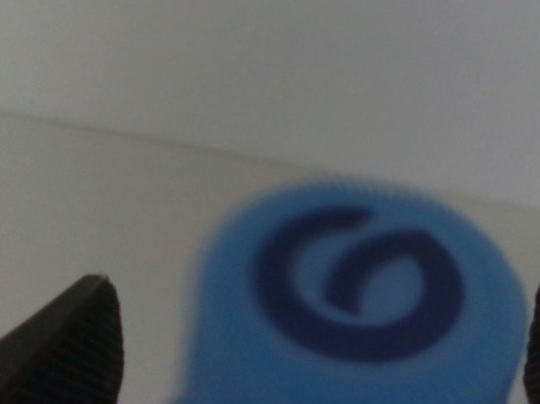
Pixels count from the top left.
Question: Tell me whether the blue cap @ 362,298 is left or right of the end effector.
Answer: Right.

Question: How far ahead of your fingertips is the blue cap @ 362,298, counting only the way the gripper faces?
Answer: 141mm.

